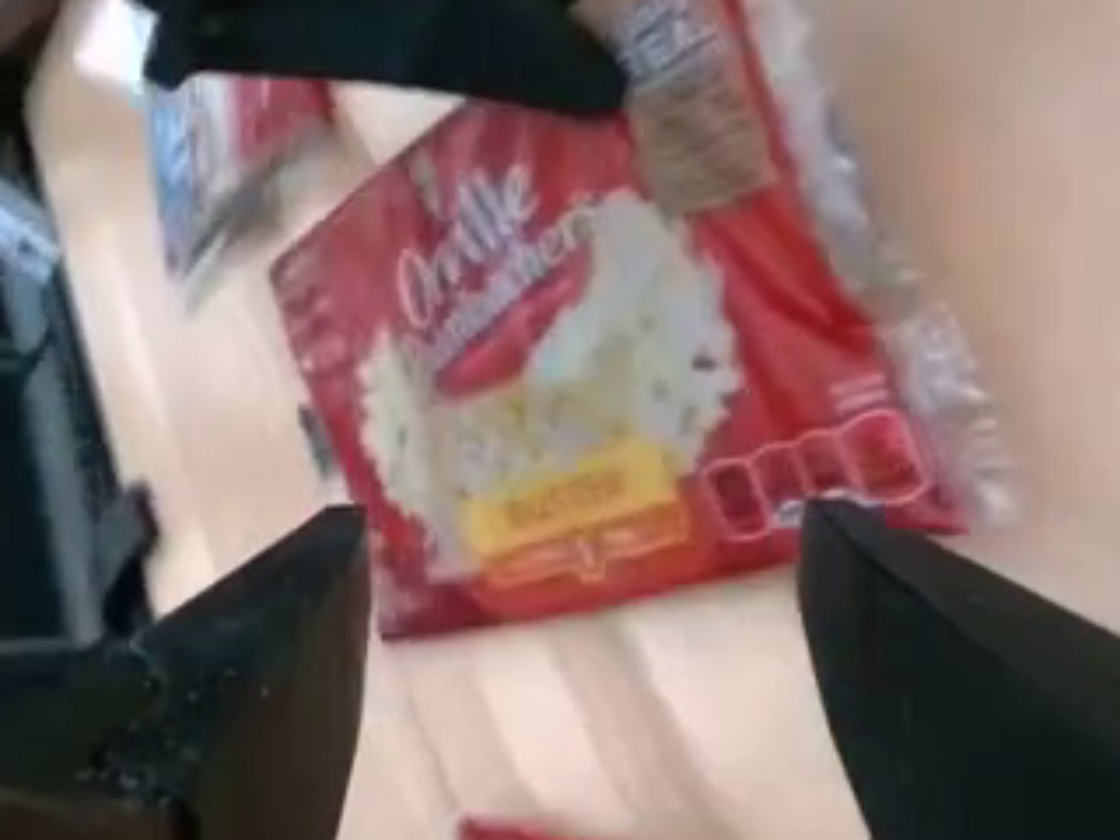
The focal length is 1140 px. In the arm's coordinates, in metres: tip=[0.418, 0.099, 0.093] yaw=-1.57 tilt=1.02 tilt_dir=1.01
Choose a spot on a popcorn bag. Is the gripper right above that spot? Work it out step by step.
Popcorn bag: pixel (593, 358)
Going straight down, the gripper lands at: (1075, 523)
Offset right in the image ≈ -0.075 m
Offset up in the image ≈ 0.030 m
Image right, in the arm's axes = (cos(yaw), sin(yaw)) = (cos(-1.57), sin(-1.57)) = (0.001, -1.000)
Image up, in the arm's axes = (-sin(yaw), cos(yaw)) = (1.000, 0.001)
Move = offset right × image right + offset up × image up = -0.075 × (0.001, -1.000) + 0.030 × (1.000, 0.001) = (0.030, 0.075) m
New position = tip + move = (0.418, 0.099) + (0.030, 0.075) = (0.448, 0.174) m
Distance to move = √(0.030² + 0.075²) = 0.081 m
Lined up (within 0.02 m)? 0.081 ≥ 0.02, so no
